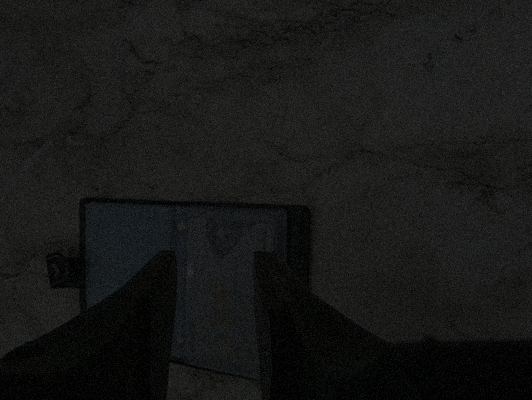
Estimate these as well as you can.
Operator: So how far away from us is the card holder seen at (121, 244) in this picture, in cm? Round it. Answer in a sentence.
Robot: It's about 30 cm away.
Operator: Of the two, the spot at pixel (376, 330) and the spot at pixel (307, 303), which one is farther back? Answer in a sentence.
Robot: That's the spot at pixel (376, 330).
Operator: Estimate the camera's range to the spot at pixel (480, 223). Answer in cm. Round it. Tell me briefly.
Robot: About 24 cm from the camera.
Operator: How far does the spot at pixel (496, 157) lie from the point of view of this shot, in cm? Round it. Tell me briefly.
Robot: 24 cm.
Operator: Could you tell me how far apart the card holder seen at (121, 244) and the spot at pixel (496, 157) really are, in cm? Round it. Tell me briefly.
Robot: 22 cm or so.
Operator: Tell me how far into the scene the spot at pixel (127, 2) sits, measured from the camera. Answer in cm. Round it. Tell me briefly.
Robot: Estimated at 30 cm.
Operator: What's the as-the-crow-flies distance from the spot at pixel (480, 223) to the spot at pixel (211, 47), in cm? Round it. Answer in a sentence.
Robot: My estimate is 18 cm.
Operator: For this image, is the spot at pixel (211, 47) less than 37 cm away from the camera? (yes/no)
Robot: yes
